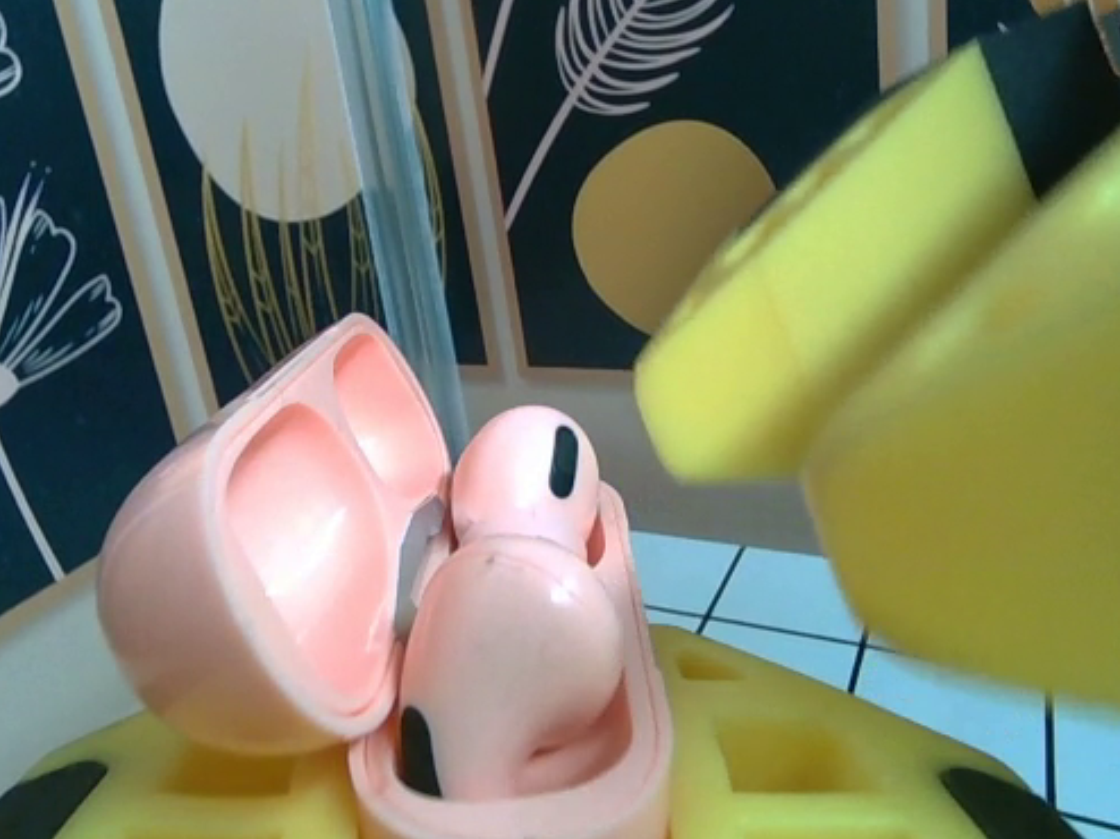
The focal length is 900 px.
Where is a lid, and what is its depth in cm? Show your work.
Pixel: (275, 563)
Edge pixels: (198, 432), (396, 688)
Apparent size = √((396 − 198)² + (688 − 432)²) = 324 px
Real size ≈ 2.3 cm
Depth = focal length × real size ÷ apparent size = 900 × 2.3 ÷ 324 = 6.4 cm
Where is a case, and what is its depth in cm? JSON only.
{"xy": [511, 833], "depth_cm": 5.2}
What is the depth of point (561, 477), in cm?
8.6
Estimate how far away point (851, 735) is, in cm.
6.6
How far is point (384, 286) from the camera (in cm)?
82.7
